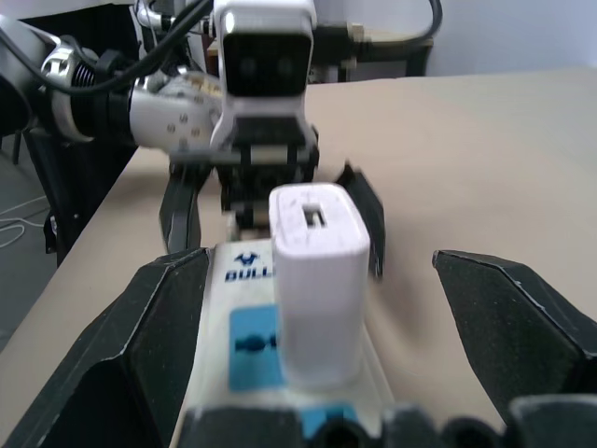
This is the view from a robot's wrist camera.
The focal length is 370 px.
the surface at <320, 323> z-depth:
0.104 m.
the surface at <352, 359> ↔ the surface at <16, 40> distance:
0.304 m.
the surface at <365, 272> distance to camera:
0.100 m.
point-to-point distance the surface at <324, 362>–the surface at <531, 323>:
0.059 m.
the surface at <324, 362> depth:
0.109 m.
